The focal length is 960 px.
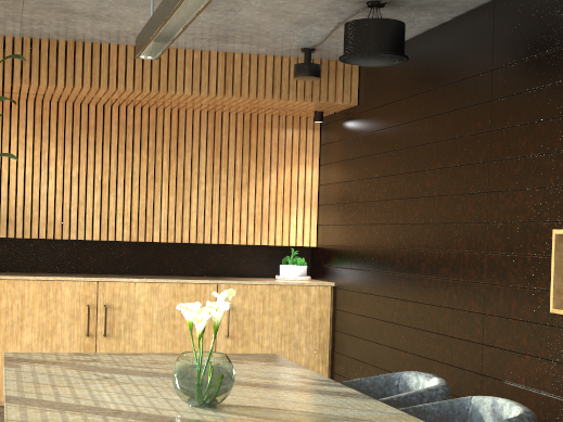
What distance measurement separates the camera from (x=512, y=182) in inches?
266

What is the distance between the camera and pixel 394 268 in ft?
28.3

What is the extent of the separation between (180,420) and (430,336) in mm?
4165

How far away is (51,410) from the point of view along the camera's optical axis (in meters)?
4.14

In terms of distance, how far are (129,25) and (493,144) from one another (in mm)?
3231

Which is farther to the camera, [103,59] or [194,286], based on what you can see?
[194,286]

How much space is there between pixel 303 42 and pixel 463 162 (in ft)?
7.00

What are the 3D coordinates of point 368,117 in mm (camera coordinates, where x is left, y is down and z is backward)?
(-830, -895, -9398)

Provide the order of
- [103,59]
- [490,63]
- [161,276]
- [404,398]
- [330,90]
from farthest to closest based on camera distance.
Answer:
[161,276] → [330,90] → [103,59] → [490,63] → [404,398]

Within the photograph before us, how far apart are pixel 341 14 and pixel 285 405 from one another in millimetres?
4028

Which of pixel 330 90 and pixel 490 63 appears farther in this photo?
pixel 330 90

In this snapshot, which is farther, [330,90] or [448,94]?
[330,90]

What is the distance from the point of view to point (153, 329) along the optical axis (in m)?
9.57

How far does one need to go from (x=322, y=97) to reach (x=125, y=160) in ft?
7.52

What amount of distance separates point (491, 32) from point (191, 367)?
3955mm

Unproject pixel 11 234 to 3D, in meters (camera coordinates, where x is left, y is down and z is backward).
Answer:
(2.79, 0.24, -9.77)

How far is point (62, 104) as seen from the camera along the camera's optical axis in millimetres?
9947

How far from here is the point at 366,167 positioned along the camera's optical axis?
9.39 meters

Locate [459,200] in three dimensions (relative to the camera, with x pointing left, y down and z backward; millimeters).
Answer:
(-1358, -80, -7503)

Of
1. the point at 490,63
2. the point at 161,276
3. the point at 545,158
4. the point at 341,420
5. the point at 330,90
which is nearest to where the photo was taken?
the point at 341,420

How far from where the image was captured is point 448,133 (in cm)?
773

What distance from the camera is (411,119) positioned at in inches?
332

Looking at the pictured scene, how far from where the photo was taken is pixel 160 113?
10241 mm
